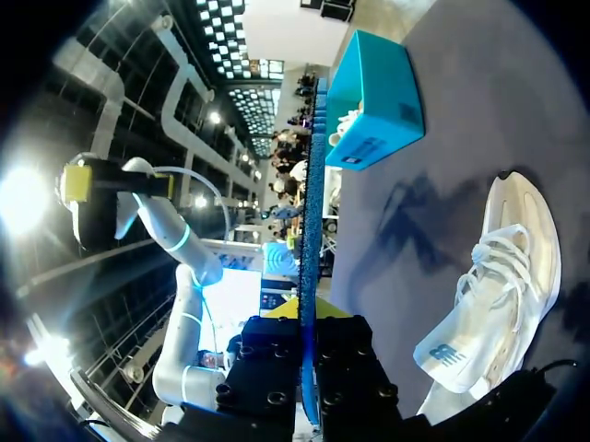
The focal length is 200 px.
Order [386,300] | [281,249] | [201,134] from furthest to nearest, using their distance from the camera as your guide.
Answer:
[201,134]
[281,249]
[386,300]

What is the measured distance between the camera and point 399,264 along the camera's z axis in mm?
390

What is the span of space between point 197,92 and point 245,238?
552.8cm

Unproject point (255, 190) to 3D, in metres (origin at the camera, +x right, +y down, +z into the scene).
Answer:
(-2.090, -1.456, 7.513)

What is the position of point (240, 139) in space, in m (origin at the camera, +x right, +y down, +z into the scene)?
(-2.925, -3.758, 7.434)

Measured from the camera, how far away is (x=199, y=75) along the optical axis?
4170 millimetres

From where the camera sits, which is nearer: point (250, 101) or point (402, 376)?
point (402, 376)

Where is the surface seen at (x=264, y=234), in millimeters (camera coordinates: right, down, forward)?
(-1527, 279, 6658)

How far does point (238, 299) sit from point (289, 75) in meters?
7.040

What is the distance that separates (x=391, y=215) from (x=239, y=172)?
26.157 feet

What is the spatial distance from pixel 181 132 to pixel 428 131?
630.1cm

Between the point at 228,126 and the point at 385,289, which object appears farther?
the point at 228,126

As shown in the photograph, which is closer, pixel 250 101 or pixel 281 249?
pixel 281 249

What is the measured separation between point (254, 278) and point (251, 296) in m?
0.186

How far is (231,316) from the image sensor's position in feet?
5.575

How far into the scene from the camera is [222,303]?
5.640 feet

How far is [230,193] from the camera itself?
7312 mm

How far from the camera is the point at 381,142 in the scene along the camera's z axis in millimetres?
387

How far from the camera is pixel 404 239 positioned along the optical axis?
1.262ft

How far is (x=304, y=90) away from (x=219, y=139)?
12.257 feet

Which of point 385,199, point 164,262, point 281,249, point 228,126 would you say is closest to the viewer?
point 385,199

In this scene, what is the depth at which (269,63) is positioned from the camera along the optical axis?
15.603 feet

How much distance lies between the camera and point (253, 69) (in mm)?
5024
